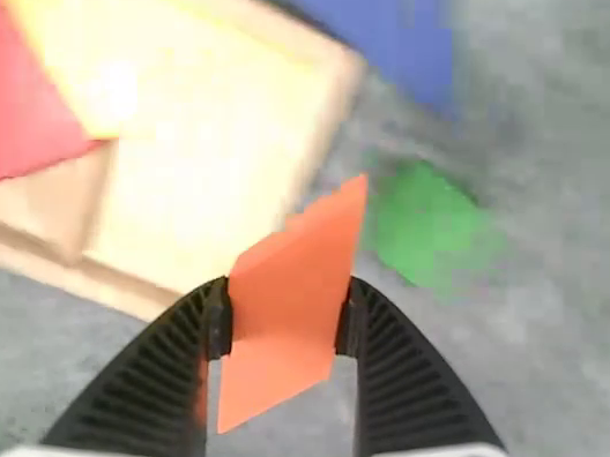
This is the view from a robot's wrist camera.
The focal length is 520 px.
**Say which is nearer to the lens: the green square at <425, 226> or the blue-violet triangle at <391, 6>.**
The blue-violet triangle is closest.

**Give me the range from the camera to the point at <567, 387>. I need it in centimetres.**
Around 22.9 centimetres.

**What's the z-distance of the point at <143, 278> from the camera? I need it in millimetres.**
It's roughly 198 millimetres from the lens.

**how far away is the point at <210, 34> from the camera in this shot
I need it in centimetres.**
15.7 centimetres from the camera.

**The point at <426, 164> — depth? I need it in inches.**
Somewhere near 6.9 inches.

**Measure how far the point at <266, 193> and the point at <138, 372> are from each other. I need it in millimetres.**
Looks like 97 millimetres.

